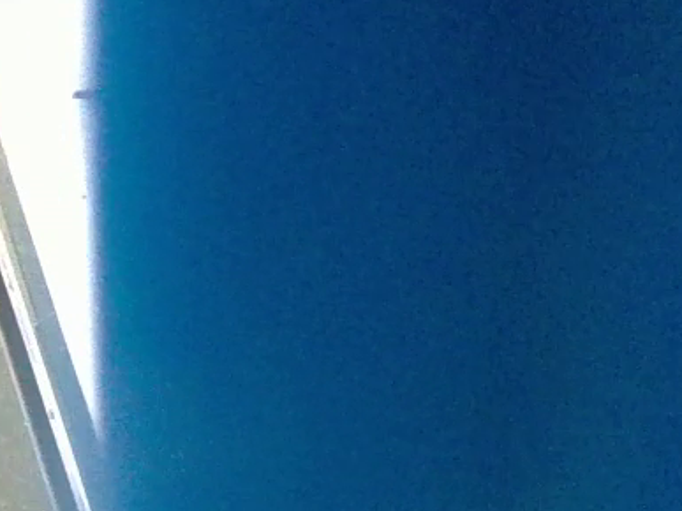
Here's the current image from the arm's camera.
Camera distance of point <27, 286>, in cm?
34.5 centimetres.
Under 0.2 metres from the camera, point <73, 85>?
No.
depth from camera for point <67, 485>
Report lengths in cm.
32.6 centimetres.
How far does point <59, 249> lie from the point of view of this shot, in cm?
33.9 centimetres.
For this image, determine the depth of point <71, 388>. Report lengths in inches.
13.0 inches.
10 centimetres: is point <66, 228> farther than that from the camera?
Yes.
